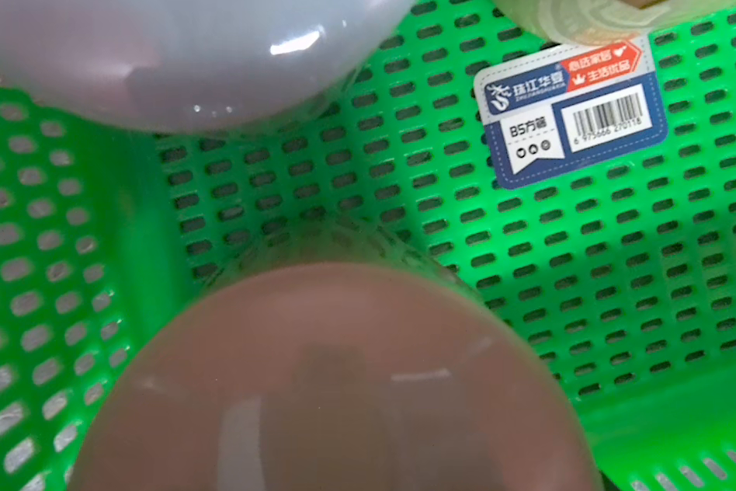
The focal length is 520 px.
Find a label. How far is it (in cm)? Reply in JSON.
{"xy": [571, 104], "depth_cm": 15.8}
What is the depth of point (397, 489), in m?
0.066
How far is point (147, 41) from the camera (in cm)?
6.5
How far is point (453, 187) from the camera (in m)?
0.158
